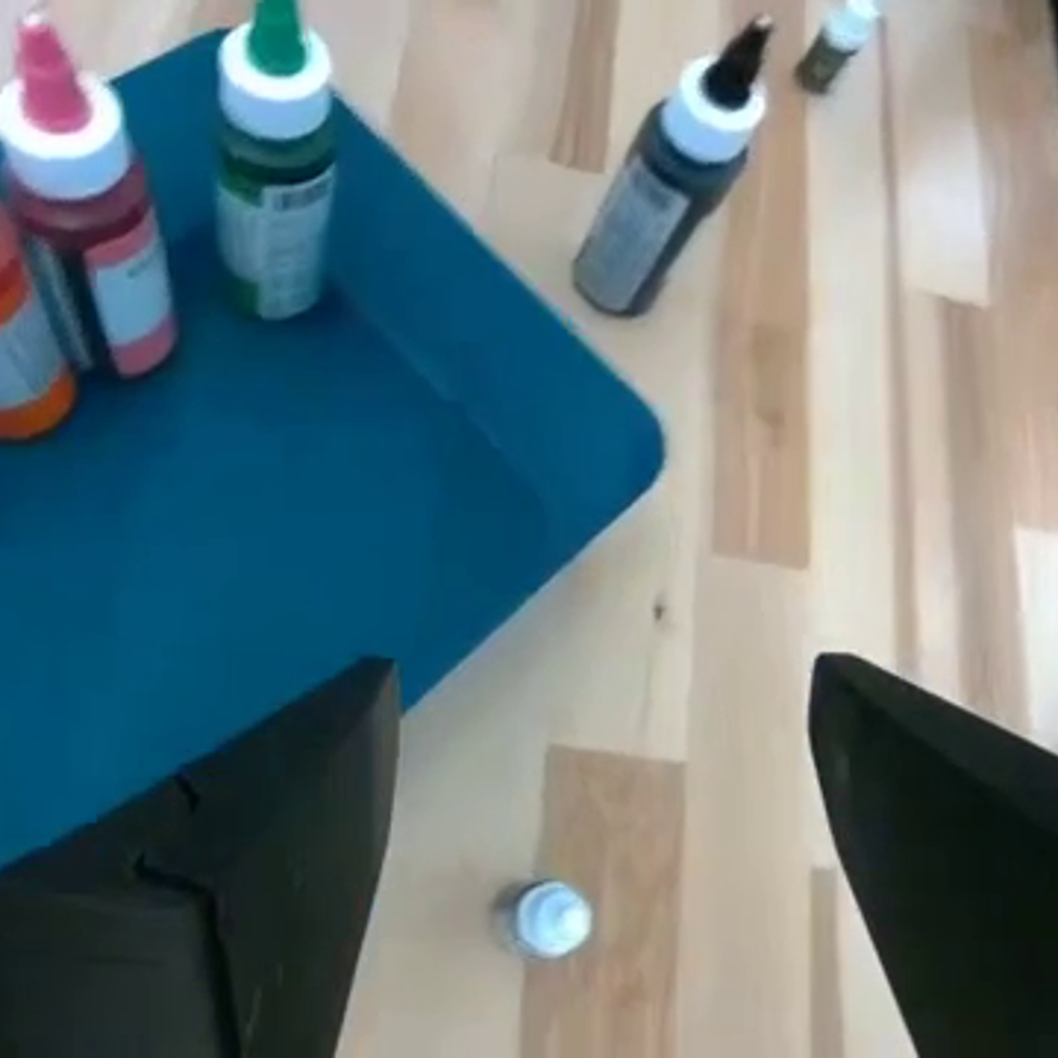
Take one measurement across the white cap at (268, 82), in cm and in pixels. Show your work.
Real size: about 2.7 cm
Opposite edges: (221, 82), (330, 82)
Size in the image = 330 - 221 = 109 px
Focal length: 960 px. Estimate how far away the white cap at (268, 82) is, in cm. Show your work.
Distance from the camera = focal length * real size / size in the image = 960 * 2.7 / 109 = 23.8 cm
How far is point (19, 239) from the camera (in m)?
0.236
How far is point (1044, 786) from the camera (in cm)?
7.1
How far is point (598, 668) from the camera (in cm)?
31.1
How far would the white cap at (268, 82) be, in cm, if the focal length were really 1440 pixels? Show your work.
Distance from the camera = focal length * real size / size in the image = 1440 * 2.7 / 109 = 35.7 cm
